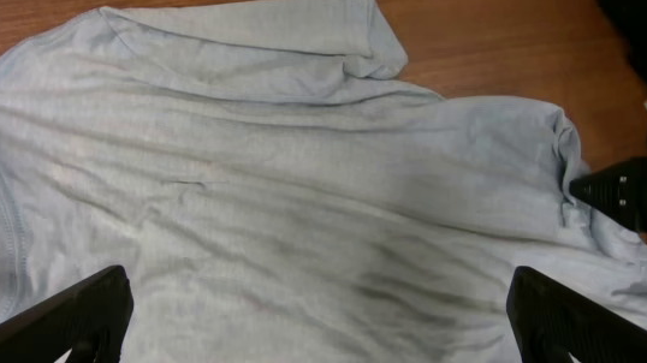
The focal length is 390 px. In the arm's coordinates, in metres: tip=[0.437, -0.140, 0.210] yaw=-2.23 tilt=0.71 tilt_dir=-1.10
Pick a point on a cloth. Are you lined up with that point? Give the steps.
Cloth: pixel (195, 144)
Going straight down, the gripper lands at: (223, 237)
Gap right in the image ≈ -0.025 m
Gap up in the image ≈ 0.071 m
Image right, in the arm's axes = (cos(yaw), sin(yaw)) = (cos(-2.23), sin(-2.23)) = (-0.612, -0.790)
Image up, in the arm's axes = (-sin(yaw), cos(yaw)) = (0.790, -0.612)
Move = gap right * image right + gap up * image up = -0.025 * (-0.612, -0.790) + 0.071 * (0.790, -0.612) = (0.071, -0.024) m
New position = tip + move = (0.437, -0.140) + (0.071, -0.024) = (0.508, -0.164) m
Length of the move = sqrt(0.071^2 + (-0.024)^2) = 0.075 m
Lined up (within 0.02 m)? 0.075 >= 0.02, so no
